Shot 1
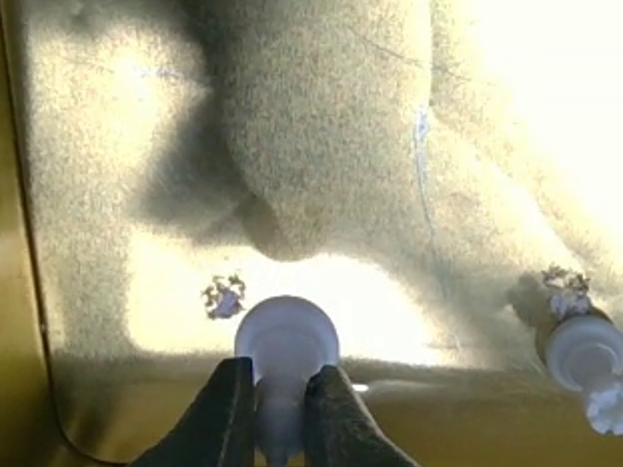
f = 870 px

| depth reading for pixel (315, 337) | 6.1 inches |
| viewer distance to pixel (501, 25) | 6.8 inches |
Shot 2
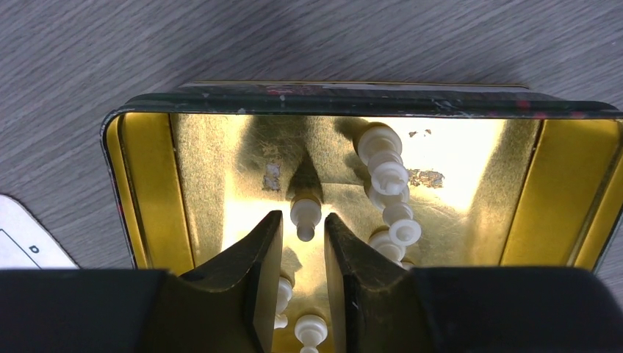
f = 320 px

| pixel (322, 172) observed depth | 6.1 inches |
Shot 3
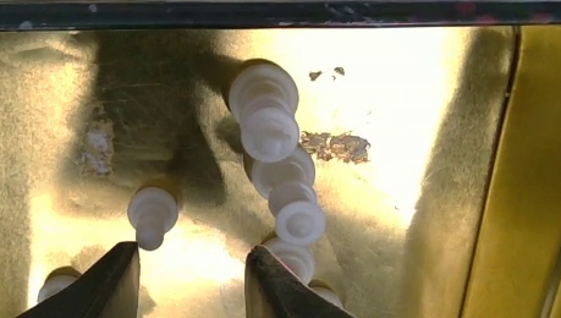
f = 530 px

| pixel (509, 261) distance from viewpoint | 6.5 inches |
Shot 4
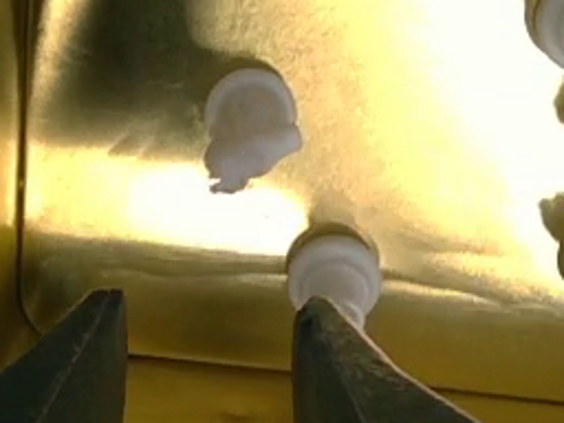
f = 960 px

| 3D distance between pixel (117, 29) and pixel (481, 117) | 2.9 inches |
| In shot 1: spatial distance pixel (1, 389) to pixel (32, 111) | 2.3 inches |
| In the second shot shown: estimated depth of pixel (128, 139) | 4.3 inches |
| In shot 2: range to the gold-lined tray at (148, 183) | 4.9 inches |
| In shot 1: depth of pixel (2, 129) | 7.0 inches |
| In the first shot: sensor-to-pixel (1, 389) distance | 6.7 inches |
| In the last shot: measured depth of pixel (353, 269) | 7.7 inches |
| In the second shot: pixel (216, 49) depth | 5.5 inches |
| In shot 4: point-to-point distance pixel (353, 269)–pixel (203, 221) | 1.3 inches |
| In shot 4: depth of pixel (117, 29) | 7.2 inches |
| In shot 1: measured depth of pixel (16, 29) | 6.9 inches |
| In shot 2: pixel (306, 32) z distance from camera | 5.3 inches |
